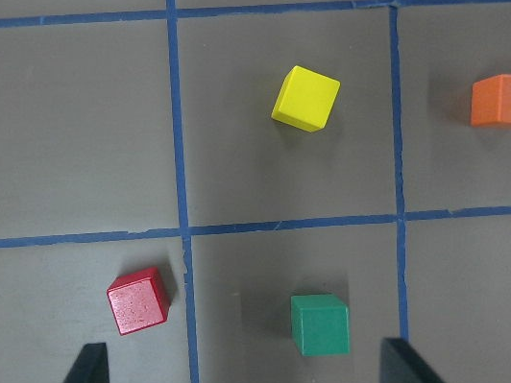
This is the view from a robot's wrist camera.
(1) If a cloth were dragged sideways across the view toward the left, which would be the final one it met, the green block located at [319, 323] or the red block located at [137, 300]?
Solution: The red block.
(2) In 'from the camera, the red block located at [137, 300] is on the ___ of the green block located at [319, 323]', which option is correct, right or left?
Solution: Left.
